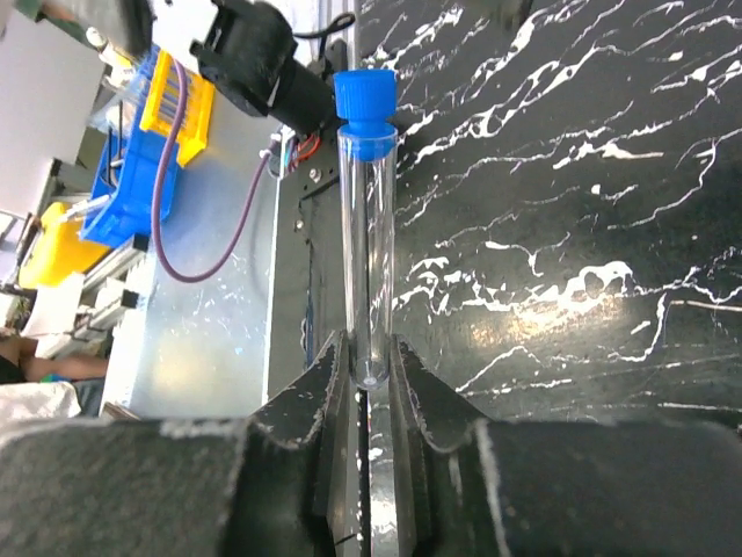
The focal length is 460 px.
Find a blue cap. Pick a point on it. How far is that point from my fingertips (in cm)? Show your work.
Where the fingertips would meet: pixel (370, 342), depth ≈ 14.9 cm
Blue cap: pixel (364, 92), depth ≈ 9.0 cm
Ahead = object depth − fingertip depth = 9.0 − 14.9 = -5.9 cm
Right of the fingertips ≈ 0.0 cm
Down from the fingertips ≈ -5.7 cm
Distance = √(ahead² + right² + down²) = √((-5.9)² + 0.0² + (-5.7)²) = 8.2 cm
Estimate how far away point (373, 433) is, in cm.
34.5
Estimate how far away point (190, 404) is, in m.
0.539
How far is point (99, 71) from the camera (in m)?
2.275
